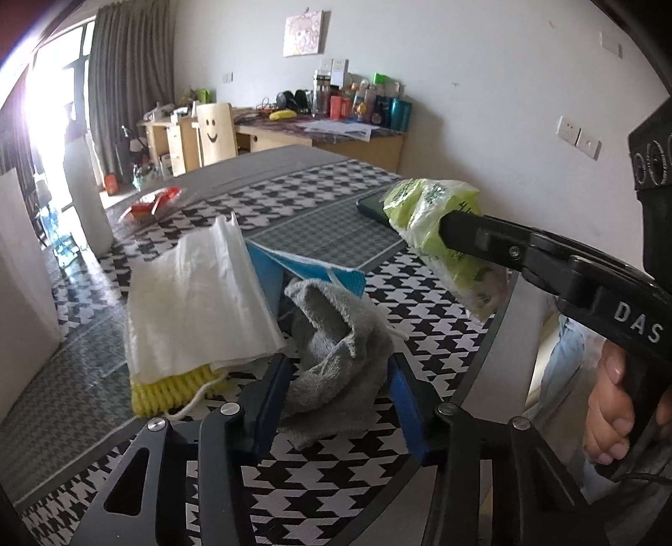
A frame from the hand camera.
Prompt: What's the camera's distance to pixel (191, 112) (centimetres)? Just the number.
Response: 123.3

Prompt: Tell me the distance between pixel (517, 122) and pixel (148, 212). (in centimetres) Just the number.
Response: 112.1

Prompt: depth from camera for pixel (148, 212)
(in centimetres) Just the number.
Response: 25.0

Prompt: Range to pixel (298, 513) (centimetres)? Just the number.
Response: 9.3

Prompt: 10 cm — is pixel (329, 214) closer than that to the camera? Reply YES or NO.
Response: NO.

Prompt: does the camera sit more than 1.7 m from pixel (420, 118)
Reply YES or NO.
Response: NO.

